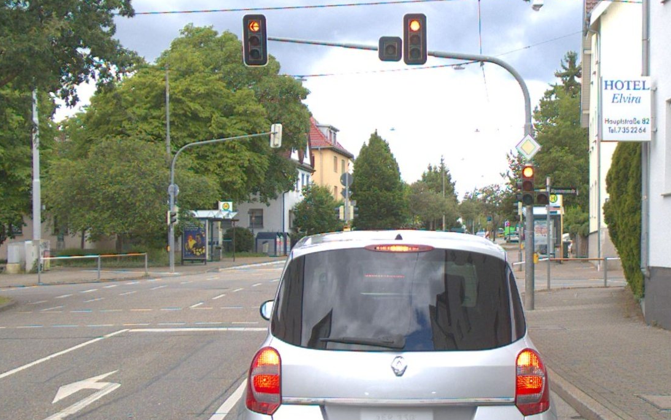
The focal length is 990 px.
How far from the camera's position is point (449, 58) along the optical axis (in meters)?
21.5

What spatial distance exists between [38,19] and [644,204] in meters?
16.2

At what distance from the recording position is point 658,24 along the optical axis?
15.9 meters

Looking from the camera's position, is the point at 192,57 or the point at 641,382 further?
the point at 192,57

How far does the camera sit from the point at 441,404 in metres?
4.62

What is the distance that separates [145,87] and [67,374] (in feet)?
176

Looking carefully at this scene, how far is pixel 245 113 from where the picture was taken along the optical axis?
65.1m

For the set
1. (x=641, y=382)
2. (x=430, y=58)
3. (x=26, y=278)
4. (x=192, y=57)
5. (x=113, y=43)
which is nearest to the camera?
(x=641, y=382)

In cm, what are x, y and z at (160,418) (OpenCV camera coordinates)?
(-152, 173, 871)

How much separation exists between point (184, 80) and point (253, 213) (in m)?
12.5

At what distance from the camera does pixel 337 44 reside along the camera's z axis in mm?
21722

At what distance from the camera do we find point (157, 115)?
6239cm

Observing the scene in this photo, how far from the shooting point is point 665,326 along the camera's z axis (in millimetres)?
15492

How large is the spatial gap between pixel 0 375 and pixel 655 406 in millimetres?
7646

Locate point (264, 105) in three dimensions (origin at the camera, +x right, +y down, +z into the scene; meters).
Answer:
(-4.79, -6.75, 67.83)

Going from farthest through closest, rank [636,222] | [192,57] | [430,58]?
[192,57] > [430,58] > [636,222]

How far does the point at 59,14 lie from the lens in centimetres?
2529

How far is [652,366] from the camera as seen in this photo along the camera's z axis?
36.1 feet

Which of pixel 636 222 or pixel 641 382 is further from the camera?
pixel 636 222

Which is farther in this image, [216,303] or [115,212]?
[115,212]

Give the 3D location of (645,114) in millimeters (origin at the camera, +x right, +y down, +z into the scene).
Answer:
(5041, -1478, 15839)

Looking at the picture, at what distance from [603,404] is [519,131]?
43.0 ft

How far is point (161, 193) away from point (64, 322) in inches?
1199
